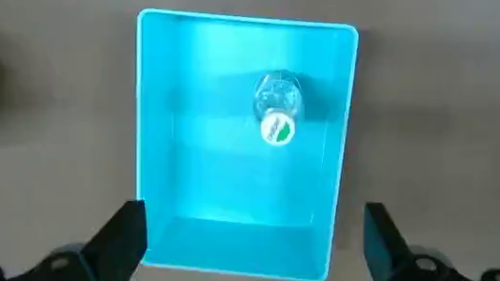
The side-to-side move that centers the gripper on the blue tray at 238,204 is six centimetres left.
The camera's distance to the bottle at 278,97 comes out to forty centimetres.
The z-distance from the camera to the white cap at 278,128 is thirty-five centimetres.
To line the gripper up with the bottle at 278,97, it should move one centimetre right and one centimetre up.
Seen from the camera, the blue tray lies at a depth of fifty-six centimetres.
